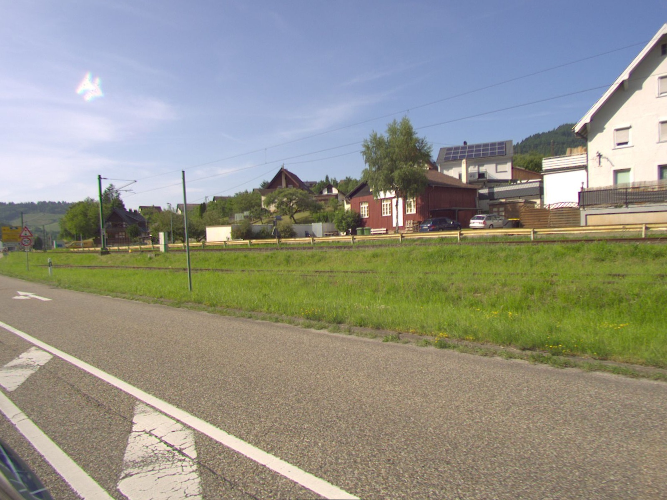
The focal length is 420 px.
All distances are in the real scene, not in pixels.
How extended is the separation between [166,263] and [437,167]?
4110 cm

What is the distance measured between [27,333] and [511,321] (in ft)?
30.1

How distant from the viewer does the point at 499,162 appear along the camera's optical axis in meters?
55.6

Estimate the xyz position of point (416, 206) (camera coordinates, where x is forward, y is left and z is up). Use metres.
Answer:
(43.43, -8.65, 4.44)

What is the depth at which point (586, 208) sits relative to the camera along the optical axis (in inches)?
1002

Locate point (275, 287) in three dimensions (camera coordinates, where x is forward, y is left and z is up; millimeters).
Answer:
(12875, 1787, -1122)

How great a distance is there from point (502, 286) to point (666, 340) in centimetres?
383

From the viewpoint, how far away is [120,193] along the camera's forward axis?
140 ft

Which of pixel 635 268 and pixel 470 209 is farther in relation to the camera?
pixel 470 209

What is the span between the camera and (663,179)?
25972 millimetres

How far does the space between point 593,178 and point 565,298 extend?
24.8 meters

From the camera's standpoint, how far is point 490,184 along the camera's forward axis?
56.1 m

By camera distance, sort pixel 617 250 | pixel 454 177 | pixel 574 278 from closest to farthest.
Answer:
pixel 574 278 < pixel 617 250 < pixel 454 177

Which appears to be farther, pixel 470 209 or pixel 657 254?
pixel 470 209

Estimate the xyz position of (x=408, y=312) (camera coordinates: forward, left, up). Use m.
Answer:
(7.92, -1.42, -1.16)

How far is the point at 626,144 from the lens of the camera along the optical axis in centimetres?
2684

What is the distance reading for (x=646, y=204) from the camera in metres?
23.7

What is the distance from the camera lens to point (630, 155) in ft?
87.5

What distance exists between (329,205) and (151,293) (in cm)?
6083

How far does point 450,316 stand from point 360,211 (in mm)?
44098

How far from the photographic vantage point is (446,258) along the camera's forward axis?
15.6m

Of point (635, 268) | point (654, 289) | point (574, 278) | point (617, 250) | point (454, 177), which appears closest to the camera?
point (654, 289)

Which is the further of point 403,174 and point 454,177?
point 454,177
